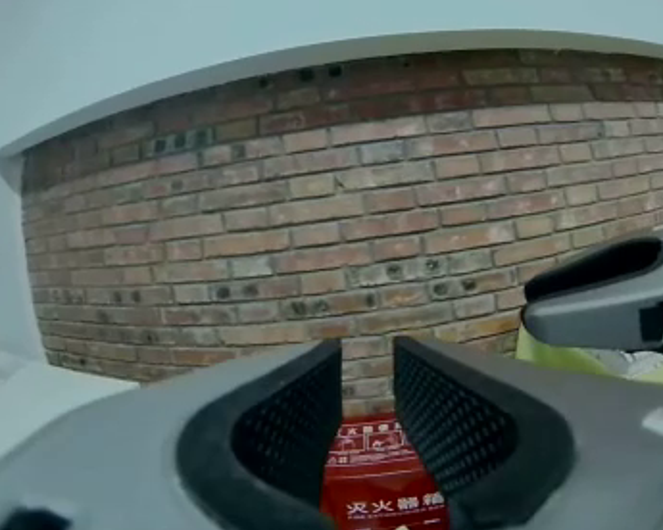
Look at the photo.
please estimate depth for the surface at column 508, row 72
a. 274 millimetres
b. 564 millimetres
b
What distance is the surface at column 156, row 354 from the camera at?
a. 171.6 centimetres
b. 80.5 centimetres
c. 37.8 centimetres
b
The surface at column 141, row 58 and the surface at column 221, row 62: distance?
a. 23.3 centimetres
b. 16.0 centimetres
a
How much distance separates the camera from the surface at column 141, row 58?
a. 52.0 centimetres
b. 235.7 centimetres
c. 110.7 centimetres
a
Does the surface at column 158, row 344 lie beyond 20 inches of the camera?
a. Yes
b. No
a
